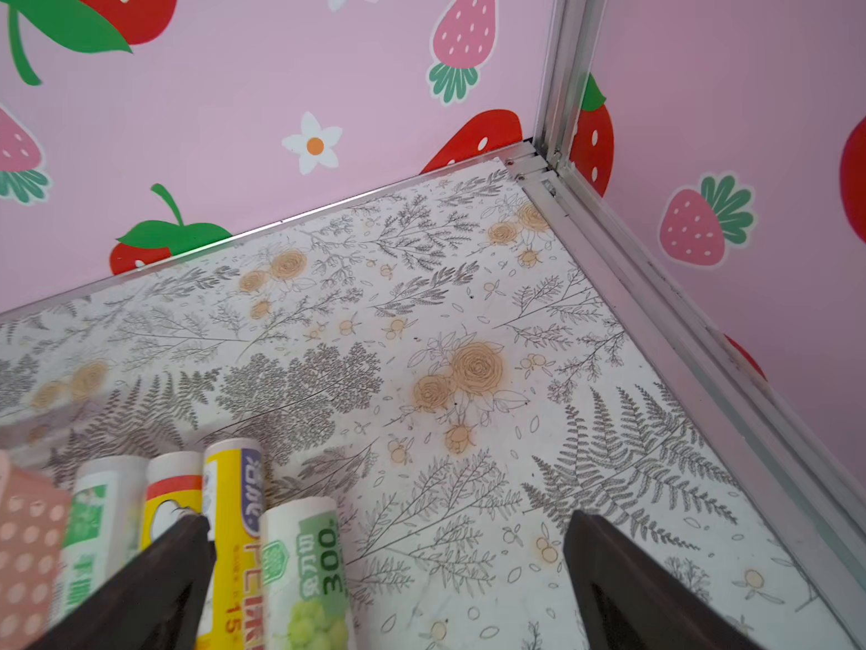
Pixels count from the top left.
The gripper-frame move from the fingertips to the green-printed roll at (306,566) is 1.8 inches to the left, 4.6 inches down and 2.7 inches forward.
